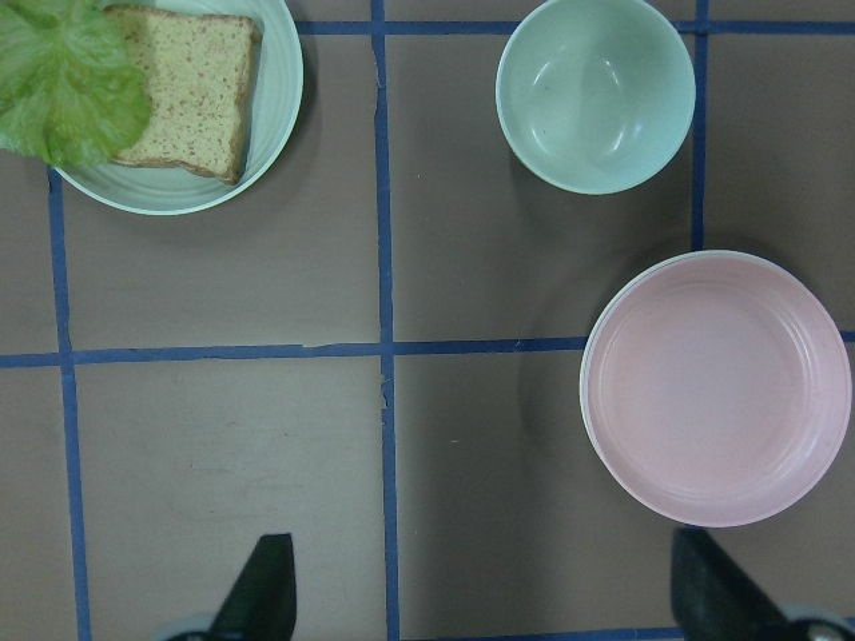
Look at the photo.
The pink plate at (716, 381): how far in front of the fingers, along the direction the hand points, in metres? Use a full sentence. -> Along where the gripper points, the separation between its tips and the pink plate at (716, 381) is 0.326 m.
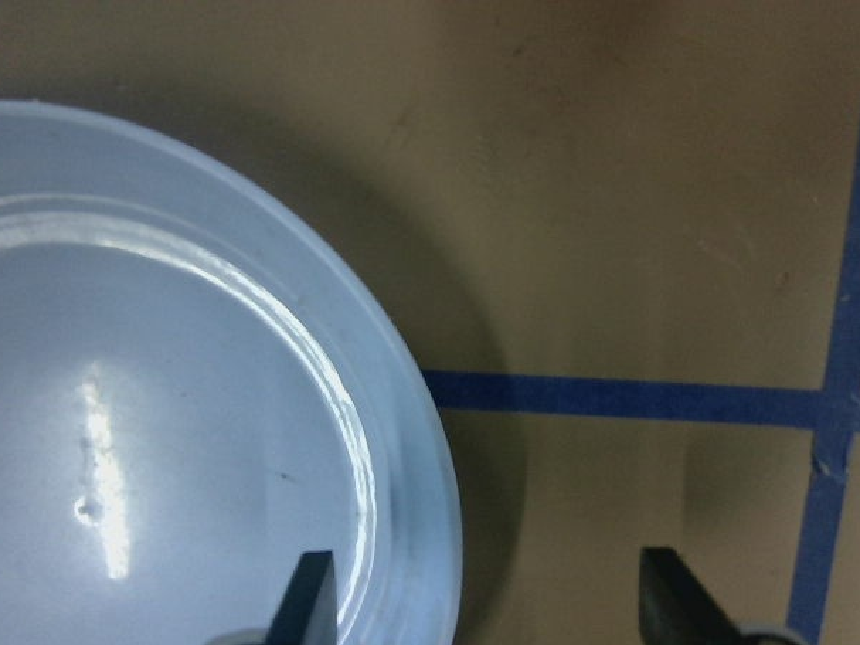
The plate at (208, 410): how far in front of the fingers, along the direction the hand points, in metres? Use a full sentence. -> Along where the gripper points, the separation between its tips and the plate at (208, 410) is 0.012 m.
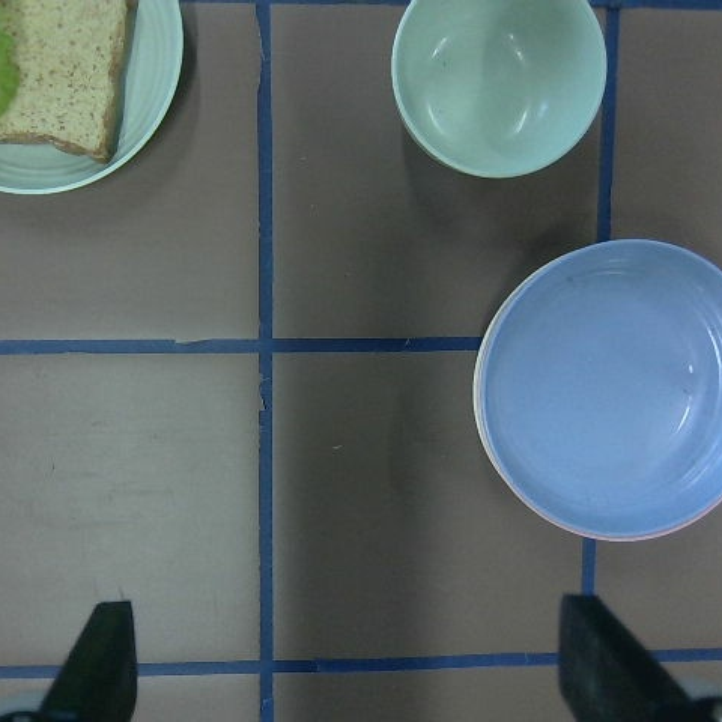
The plate at (620, 367): how far in front of the fingers, along the direction the hand points, in metres? Use a full sentence. -> Along where the gripper points, the separation between its tips and the plate at (620, 367) is 0.349 m.
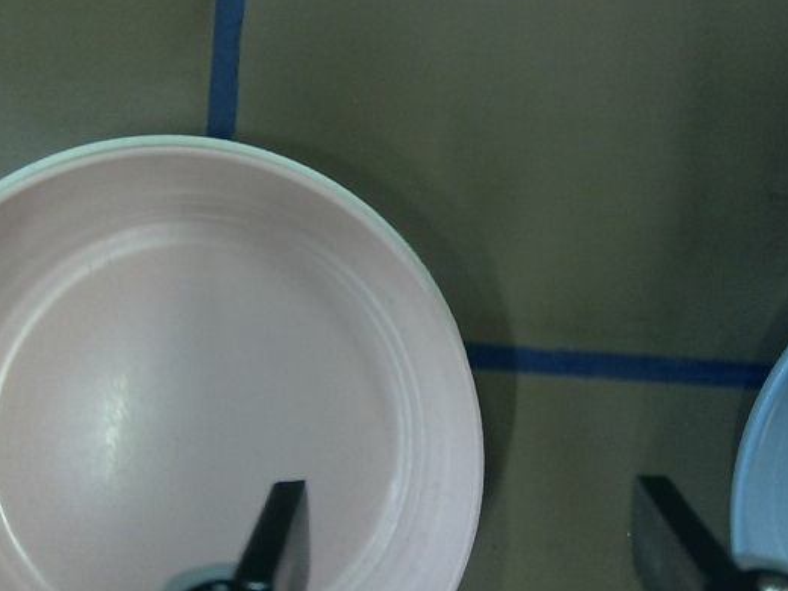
The plate at (175, 325): how far in front of the fingers, along the direction the hand points, in metres? Use a full sentence. -> Along where the gripper points, the separation between its tips and the plate at (175, 325) is 0.094 m.
